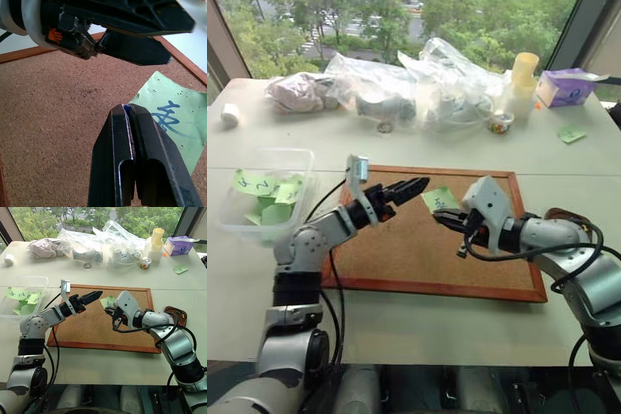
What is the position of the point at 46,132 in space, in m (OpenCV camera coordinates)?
(-0.058, 0.029, 0.174)

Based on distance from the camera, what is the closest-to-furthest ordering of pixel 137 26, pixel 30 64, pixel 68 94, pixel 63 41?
1. pixel 137 26
2. pixel 63 41
3. pixel 68 94
4. pixel 30 64

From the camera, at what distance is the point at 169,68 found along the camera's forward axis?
0.25 metres

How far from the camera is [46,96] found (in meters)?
0.20

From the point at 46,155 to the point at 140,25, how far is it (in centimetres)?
13.6

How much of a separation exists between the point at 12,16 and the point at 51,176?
13.3 centimetres

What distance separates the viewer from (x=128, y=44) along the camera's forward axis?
130 millimetres

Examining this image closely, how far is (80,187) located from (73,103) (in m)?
0.09

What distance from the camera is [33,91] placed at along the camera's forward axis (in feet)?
0.67

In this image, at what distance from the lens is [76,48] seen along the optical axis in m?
0.11

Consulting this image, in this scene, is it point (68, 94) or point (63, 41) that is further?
point (68, 94)

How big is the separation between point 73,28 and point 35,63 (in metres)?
0.15

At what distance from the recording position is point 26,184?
0.14m

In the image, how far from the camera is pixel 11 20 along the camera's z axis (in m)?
0.13

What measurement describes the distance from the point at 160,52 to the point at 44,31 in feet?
0.28

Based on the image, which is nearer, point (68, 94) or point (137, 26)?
point (137, 26)

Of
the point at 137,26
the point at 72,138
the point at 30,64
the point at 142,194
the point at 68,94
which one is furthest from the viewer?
the point at 30,64

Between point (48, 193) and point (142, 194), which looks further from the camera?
point (48, 193)

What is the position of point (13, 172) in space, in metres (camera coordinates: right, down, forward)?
(-0.079, 0.060, 0.148)

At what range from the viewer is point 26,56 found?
0.23m

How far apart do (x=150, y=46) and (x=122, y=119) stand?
76 millimetres

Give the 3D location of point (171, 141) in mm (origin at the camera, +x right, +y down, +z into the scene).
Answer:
(27, 15, 67)

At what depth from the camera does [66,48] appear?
4.52 inches
